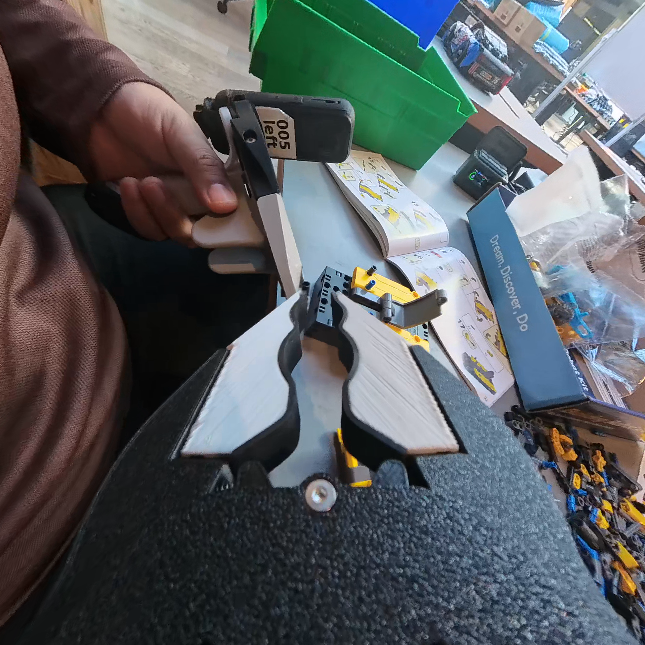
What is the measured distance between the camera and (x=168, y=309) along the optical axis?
0.901 feet

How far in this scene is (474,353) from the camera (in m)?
0.290

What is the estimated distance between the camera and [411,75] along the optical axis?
1.061 ft

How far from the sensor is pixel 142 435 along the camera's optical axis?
0.066 meters

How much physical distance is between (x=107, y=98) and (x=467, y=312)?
1.175 feet

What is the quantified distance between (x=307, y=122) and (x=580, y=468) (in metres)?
0.407

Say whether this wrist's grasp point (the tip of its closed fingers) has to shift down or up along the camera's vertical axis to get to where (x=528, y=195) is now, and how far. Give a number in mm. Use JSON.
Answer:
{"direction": "up", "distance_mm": 128}

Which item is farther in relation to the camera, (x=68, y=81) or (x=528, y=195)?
(x=528, y=195)

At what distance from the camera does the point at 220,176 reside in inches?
6.54

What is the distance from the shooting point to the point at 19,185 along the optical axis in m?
0.157

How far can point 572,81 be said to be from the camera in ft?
7.369

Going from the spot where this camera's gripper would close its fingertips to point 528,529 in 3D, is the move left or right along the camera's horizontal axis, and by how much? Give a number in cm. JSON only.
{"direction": "right", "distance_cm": 3.9}

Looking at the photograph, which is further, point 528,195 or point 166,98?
point 528,195

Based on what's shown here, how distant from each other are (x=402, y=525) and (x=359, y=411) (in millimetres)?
28

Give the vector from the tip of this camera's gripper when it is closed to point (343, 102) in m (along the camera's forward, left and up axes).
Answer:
(0.062, -0.017, 0.161)

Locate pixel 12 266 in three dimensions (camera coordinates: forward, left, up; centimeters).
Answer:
(13.1, 15.0, 2.7)

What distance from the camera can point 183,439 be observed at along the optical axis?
65 millimetres

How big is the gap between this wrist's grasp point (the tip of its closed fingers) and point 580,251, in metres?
0.301

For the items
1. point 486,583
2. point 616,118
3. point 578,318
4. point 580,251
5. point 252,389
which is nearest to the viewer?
point 486,583

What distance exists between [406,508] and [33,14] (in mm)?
304

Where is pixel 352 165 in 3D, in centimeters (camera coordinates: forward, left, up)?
(35.6, -3.9, 20.7)

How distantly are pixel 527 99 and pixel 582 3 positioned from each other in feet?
9.181

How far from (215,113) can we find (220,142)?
2.0cm

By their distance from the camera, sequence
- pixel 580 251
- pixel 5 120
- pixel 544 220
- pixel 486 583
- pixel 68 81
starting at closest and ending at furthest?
pixel 486 583
pixel 5 120
pixel 68 81
pixel 580 251
pixel 544 220

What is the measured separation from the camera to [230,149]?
0.600 ft

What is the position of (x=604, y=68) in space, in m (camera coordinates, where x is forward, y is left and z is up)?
(2.101, -2.189, 1.975)

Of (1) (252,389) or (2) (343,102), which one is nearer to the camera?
(1) (252,389)
